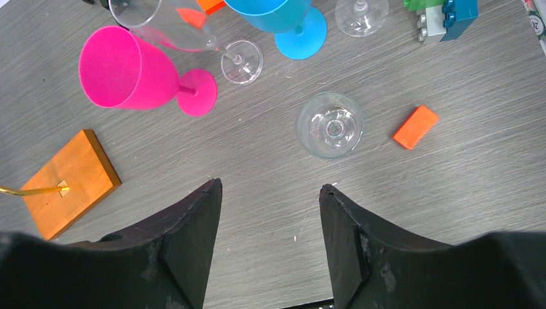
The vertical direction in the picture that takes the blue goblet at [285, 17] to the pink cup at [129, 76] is down.
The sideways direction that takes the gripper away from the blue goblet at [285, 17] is left.
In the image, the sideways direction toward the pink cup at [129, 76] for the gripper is left.
